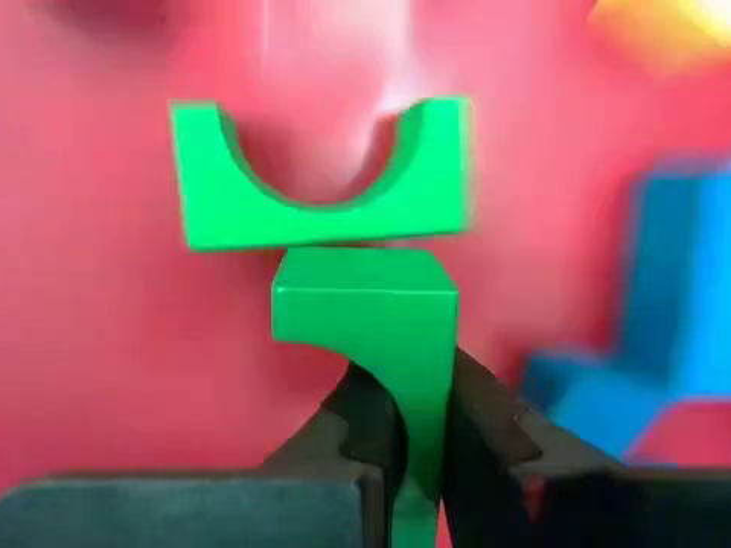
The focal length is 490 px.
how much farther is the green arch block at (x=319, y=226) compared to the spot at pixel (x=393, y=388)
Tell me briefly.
2.6 centimeters behind.
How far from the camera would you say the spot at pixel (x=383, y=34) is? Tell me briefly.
12.6 centimeters.
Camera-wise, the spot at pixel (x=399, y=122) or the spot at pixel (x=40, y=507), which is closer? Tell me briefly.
I'd say the spot at pixel (x=40, y=507).
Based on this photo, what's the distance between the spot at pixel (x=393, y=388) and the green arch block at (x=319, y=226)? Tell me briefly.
Just about 4.1 centimeters.
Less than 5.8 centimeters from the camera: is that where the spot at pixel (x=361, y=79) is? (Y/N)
N
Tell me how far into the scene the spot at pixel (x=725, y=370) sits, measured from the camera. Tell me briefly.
About 12.0 centimeters.
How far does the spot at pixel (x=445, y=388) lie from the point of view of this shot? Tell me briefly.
The camera is 7.9 centimeters from the spot at pixel (x=445, y=388).
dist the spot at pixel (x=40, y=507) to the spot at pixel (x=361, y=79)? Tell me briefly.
Estimated: 11.7 centimeters.
